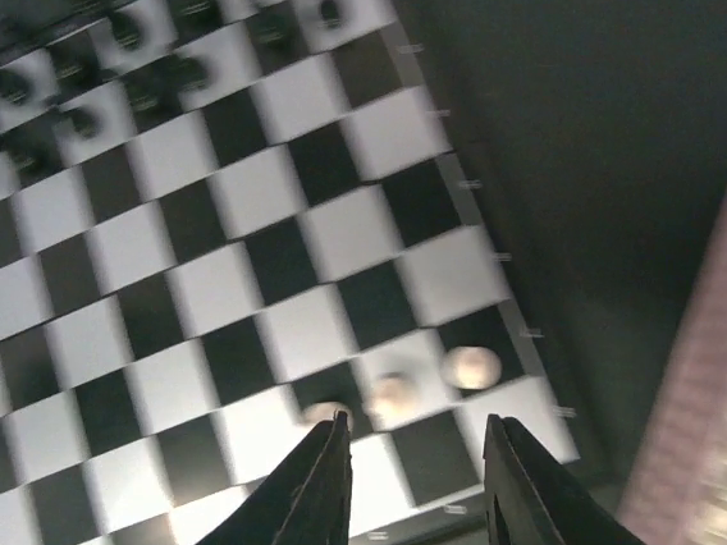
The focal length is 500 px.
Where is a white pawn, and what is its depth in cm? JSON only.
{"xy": [470, 366], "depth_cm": 18.8}
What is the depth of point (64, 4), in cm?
25.8
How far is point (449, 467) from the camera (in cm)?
19.0
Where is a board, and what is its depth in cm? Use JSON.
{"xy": [223, 264], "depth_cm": 21.2}
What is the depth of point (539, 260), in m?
0.209
